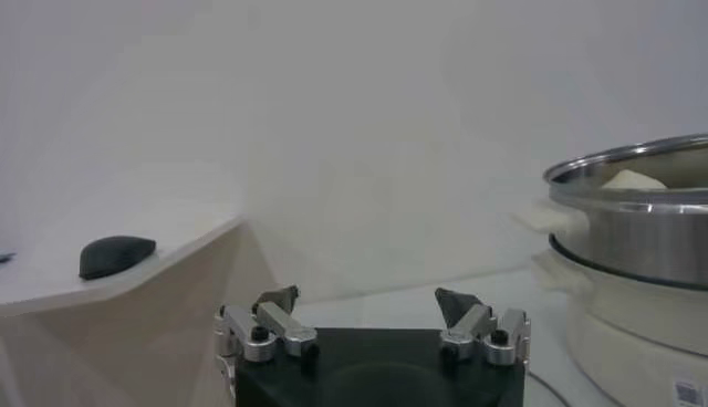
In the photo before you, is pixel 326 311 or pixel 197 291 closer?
pixel 326 311

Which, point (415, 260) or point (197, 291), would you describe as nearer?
point (415, 260)

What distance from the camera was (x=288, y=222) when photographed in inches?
28.38

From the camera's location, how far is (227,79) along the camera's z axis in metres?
0.672

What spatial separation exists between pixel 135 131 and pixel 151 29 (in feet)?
0.638

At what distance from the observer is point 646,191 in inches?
10.89

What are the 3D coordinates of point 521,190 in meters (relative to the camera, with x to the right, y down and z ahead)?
(0.297, -0.025, 0.649)

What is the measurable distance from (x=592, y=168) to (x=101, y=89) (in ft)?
2.802

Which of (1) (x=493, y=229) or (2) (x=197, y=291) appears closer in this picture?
(1) (x=493, y=229)

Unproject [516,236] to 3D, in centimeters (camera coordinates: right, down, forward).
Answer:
(29.5, 5.7, 66.8)

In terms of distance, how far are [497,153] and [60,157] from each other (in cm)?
87.6

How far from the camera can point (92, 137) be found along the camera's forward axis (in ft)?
2.407

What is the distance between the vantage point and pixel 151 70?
686 mm

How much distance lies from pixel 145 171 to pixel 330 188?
1.261 ft

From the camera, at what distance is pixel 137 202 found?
756 millimetres

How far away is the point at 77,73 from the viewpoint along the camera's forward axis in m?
0.706

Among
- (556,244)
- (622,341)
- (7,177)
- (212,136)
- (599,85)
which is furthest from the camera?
(7,177)

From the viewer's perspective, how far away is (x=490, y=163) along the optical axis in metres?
0.645

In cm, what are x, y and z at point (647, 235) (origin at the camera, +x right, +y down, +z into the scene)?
(23.0, 2.4, 28.3)

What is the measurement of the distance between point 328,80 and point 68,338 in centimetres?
87.4

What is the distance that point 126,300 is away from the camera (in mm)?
817

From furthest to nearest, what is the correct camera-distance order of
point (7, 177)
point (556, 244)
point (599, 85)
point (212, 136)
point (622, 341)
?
1. point (7, 177)
2. point (212, 136)
3. point (599, 85)
4. point (556, 244)
5. point (622, 341)

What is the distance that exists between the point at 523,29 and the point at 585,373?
0.512 meters
